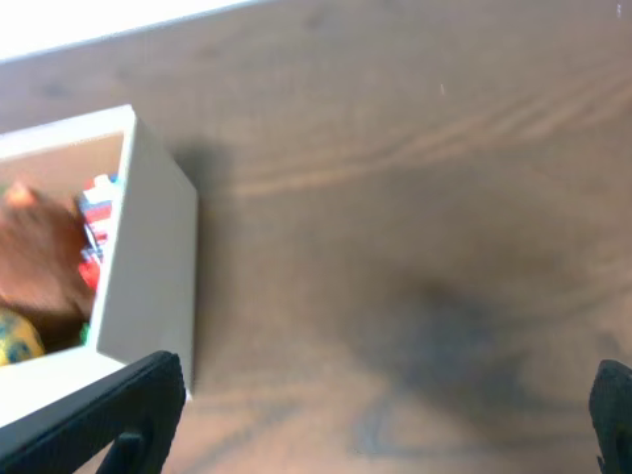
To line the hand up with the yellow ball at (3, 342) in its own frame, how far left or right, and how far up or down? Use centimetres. It's 21.9 cm to the left and 8.7 cm down.
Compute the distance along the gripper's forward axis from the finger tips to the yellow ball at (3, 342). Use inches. About 4.9 in.
